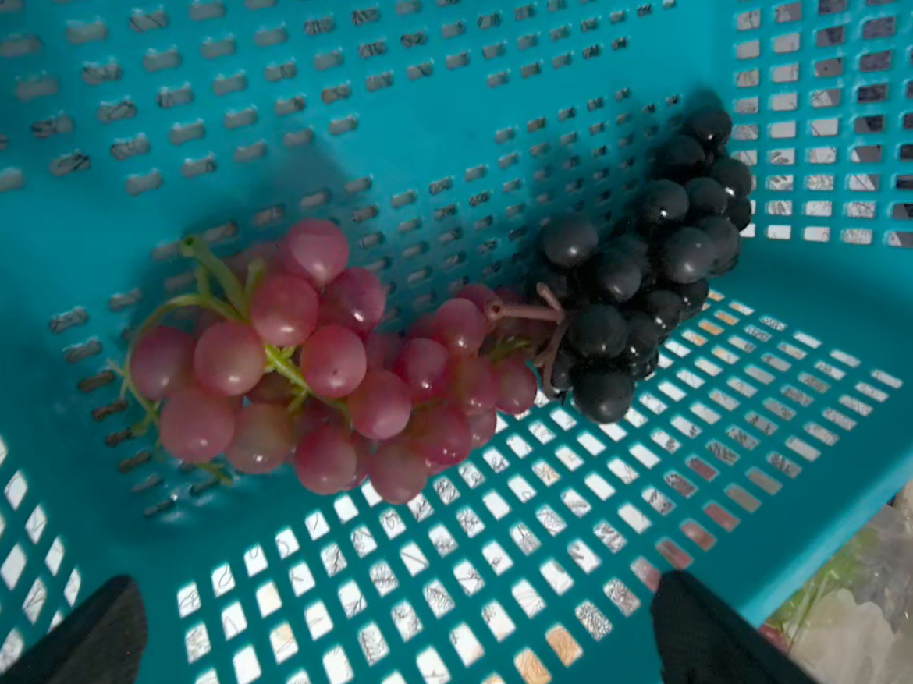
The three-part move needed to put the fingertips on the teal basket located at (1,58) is 93mm left, 79mm up and 75mm forward.
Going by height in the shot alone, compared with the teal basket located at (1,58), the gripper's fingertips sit lower.
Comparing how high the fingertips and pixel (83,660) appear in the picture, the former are higher.
